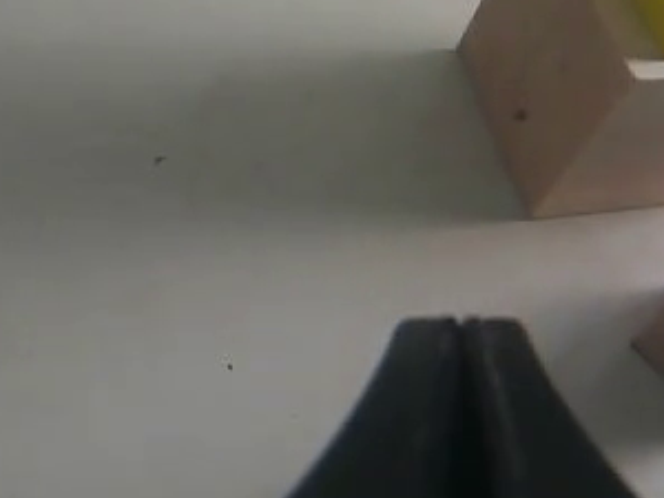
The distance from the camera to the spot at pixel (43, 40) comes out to 35.6cm.
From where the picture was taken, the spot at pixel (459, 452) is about 10.1cm away.
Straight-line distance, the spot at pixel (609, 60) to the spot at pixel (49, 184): 16.9cm.
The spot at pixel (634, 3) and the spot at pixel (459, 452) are 25.5cm apart.
